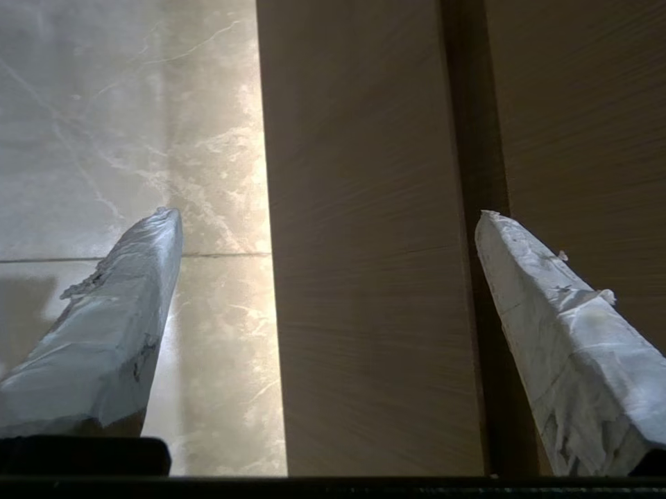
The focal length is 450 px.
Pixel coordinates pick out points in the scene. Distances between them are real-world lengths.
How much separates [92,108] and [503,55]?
524 millimetres

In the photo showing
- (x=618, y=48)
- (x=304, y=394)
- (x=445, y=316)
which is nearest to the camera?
(x=618, y=48)

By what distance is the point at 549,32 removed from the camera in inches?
8.44

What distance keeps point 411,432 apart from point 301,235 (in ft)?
0.63

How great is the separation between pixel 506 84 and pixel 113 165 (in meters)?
0.50

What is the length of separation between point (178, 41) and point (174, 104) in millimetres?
99

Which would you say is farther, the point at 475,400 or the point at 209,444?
the point at 209,444

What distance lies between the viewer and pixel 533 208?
0.23 meters

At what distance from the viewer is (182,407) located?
575 mm

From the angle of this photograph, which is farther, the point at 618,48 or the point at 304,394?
the point at 304,394

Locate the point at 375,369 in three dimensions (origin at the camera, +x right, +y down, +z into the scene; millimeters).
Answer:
(31, 89, 334)

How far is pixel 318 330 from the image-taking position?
401 millimetres

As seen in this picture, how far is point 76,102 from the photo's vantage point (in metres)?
0.55

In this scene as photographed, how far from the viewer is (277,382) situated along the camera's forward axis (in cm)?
65.0

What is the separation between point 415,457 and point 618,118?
9.02 inches

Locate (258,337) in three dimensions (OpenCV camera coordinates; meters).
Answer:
(-0.108, 0.127, 0.642)

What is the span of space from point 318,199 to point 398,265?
0.374 feet

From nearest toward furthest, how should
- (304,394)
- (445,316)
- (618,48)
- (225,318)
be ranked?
(618,48)
(445,316)
(304,394)
(225,318)

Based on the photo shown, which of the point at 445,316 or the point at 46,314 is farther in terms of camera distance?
the point at 46,314

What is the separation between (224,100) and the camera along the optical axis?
0.66 metres

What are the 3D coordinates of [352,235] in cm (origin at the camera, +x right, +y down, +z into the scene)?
(1.4, -1.1, 34.8)

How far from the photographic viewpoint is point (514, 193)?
234 millimetres

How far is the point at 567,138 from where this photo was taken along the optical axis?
20.9cm
